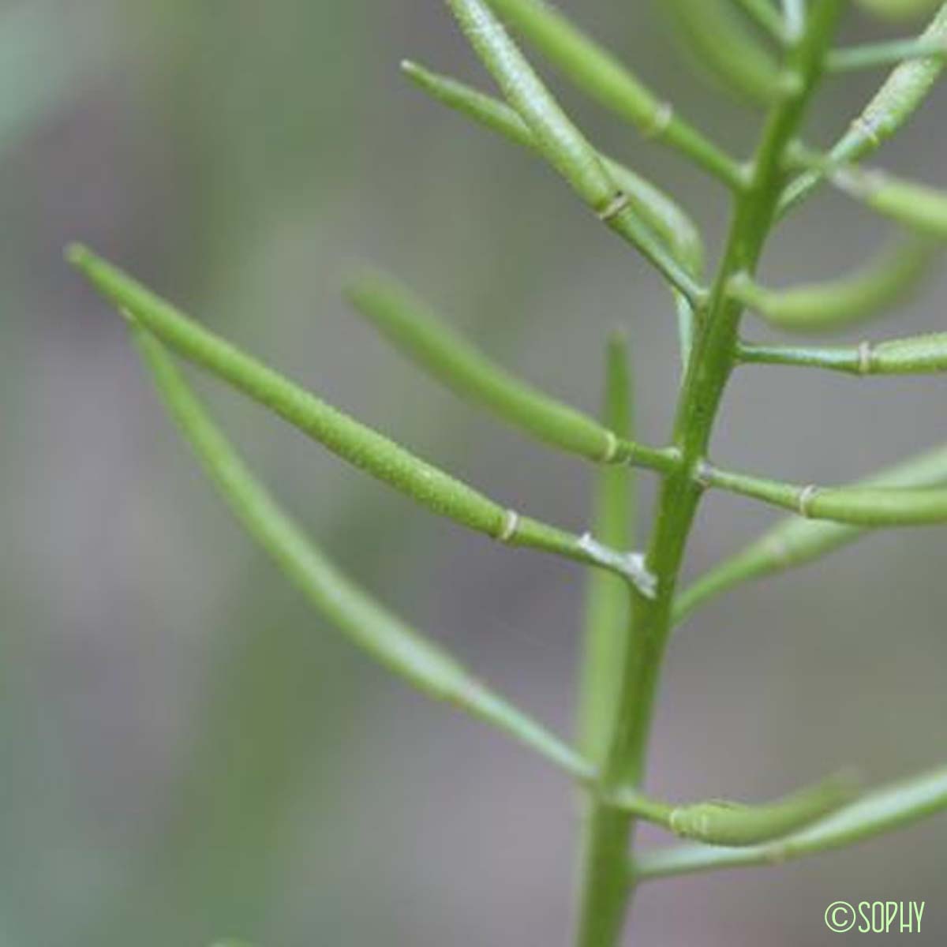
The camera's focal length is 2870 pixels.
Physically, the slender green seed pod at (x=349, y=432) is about 0.9 inches in length.
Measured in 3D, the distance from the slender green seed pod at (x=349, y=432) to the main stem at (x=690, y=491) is 0.5 inches.
